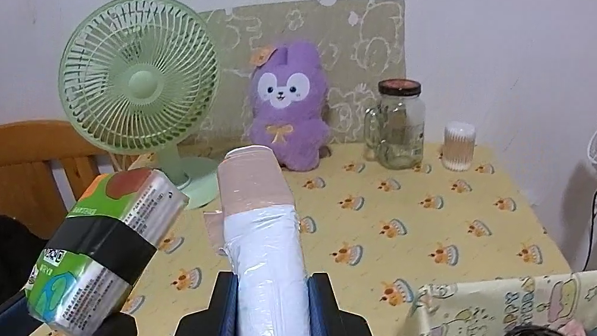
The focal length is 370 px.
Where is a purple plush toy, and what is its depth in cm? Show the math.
Position in the image: (289, 81)
Endpoints: (252, 105), (323, 105)
Size in the image = 323 - 252 = 71 px
Real size ≈ 12.3 cm
Depth = focal length · real size / size in the image = 370 · 12.3 / 71 = 64.1 cm
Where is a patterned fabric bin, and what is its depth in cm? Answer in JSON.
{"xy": [454, 321], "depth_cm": 23.8}
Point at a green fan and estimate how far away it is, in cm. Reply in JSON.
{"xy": [140, 65], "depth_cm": 41.6}
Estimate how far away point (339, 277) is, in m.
0.398
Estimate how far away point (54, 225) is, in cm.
93.8
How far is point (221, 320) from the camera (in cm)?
9.4
